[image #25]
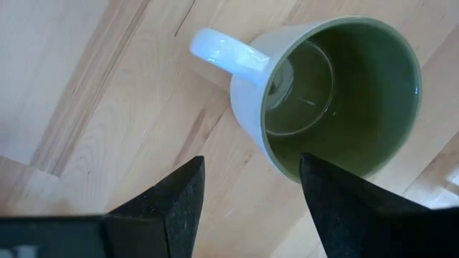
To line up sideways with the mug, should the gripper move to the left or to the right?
right

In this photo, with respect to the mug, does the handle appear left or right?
left

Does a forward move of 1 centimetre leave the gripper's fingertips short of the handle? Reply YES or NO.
YES

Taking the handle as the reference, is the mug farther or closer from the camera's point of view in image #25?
farther

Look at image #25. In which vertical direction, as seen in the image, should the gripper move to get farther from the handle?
down

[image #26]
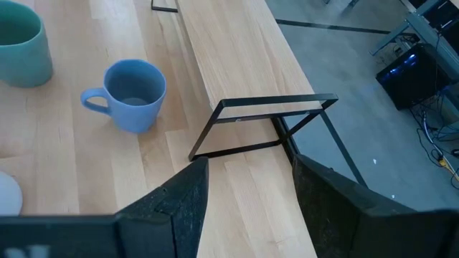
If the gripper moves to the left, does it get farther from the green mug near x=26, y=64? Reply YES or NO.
NO

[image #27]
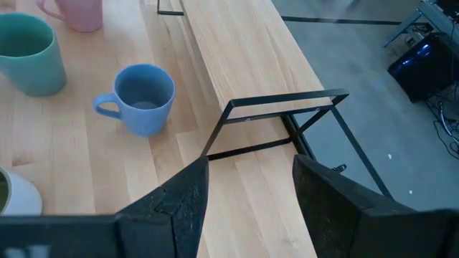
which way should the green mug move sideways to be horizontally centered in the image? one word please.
right

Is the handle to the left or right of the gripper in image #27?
left

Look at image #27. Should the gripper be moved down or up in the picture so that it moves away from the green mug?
down

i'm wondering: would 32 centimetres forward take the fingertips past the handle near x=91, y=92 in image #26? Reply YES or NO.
YES

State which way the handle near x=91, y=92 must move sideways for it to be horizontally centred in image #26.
right

